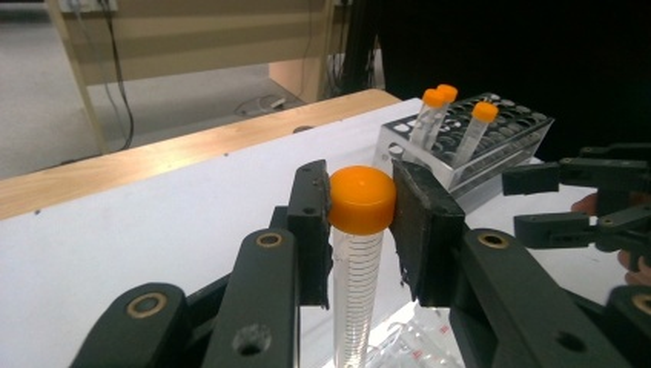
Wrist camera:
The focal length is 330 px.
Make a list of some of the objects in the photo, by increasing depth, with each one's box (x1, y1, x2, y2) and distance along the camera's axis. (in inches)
- clear plastic bag: [365, 305, 464, 368]; 7.6 in
- metal test tube rack: [373, 92, 554, 210]; 16.3 in

